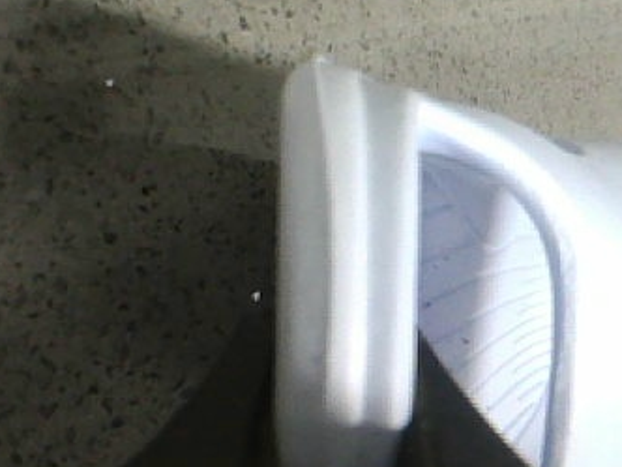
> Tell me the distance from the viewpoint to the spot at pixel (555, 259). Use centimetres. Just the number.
15.9
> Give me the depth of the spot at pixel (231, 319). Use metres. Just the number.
0.199
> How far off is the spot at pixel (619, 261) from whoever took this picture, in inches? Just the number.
6.6
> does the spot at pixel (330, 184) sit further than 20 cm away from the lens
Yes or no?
No.
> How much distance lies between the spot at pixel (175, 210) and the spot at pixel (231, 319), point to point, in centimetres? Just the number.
2.8
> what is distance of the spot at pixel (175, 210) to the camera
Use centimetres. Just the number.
18.5
